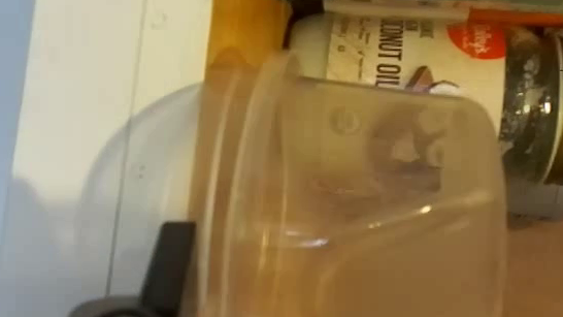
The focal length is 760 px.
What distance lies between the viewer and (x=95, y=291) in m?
0.19

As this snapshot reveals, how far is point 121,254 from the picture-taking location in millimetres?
194

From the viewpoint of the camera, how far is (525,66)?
0.33 m

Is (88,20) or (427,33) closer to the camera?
(88,20)

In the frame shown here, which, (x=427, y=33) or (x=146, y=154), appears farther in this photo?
(x=427, y=33)

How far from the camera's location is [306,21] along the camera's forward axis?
1.164 ft

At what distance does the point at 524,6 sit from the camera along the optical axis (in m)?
0.30

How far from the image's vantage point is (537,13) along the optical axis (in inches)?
13.15

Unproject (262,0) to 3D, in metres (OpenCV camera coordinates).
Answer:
(-0.007, -0.059, 0.282)

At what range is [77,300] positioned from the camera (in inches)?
7.64

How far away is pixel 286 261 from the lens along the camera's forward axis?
0.18 metres

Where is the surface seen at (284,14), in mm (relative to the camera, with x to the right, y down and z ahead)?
(1, -66, 346)

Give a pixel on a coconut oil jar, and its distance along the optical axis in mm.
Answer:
(421,57), 333 mm

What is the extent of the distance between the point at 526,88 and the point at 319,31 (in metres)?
0.09

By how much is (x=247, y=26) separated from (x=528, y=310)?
281 millimetres

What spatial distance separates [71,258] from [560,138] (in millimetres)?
223

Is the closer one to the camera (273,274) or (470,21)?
(273,274)

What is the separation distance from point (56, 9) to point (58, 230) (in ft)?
0.20
